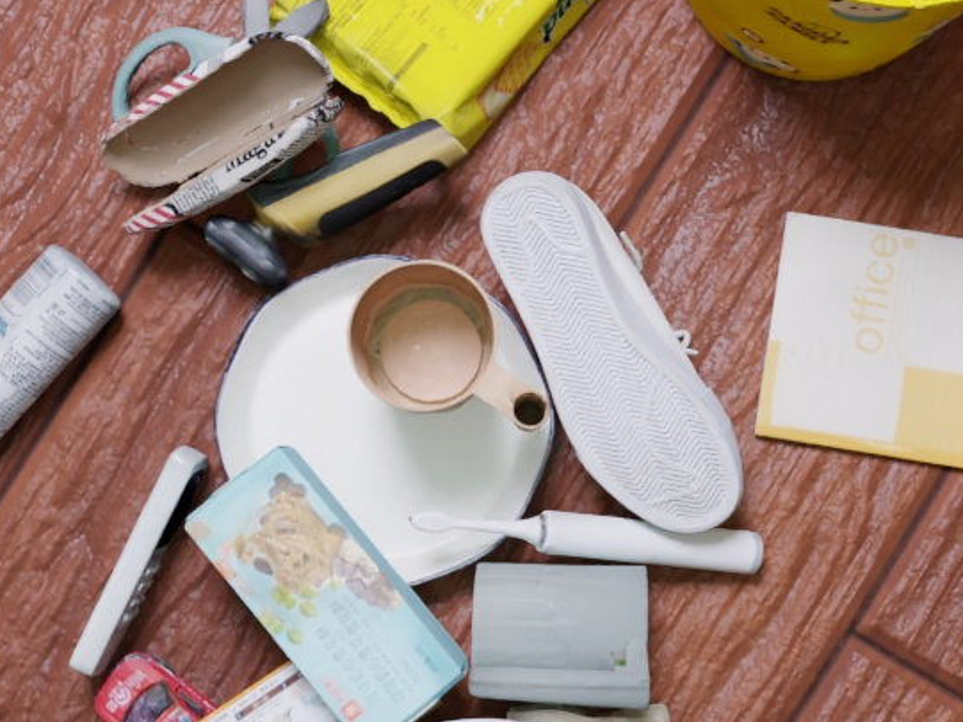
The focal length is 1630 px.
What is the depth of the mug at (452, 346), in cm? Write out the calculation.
Opposite edges: (369, 389), (542, 390)
Real span across the line of sight ~ 10.0 cm
Span in the image = sqrt((542 - 369)**2 + (390 - 389)**2) = 173 px
Distance = focal length * real span / span in the image = 1630 * 10.0 / 173 = 94.2 cm
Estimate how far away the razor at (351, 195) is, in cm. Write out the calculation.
Opposite edges: (230, 263), (434, 120)
Real span across the line of sight ~ 15.1 cm
Span in the image = sqrt((434 - 230)**2 + (263 - 120)**2) = 249 px
Distance = focal length * real span / span in the image = 1630 * 15.1 / 249 = 98.8 cm
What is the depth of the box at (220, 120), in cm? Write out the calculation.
Opposite edges: (114, 174), (320, 53)
Real span across the line of sight ~ 14.3 cm
Span in the image = sqrt((320 - 114)**2 + (174 - 53)**2) = 239 px
Distance = focal length * real span / span in the image = 1630 * 14.3 / 239 = 97.5 cm
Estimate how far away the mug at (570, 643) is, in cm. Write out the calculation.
Opposite edges: (471, 634), (648, 634)
Real span across the line of sight ~ 10.5 cm
Span in the image = 648 - 471 = 177 px
Distance = focal length * real span / span in the image = 1630 * 10.5 / 177 = 96.7 cm
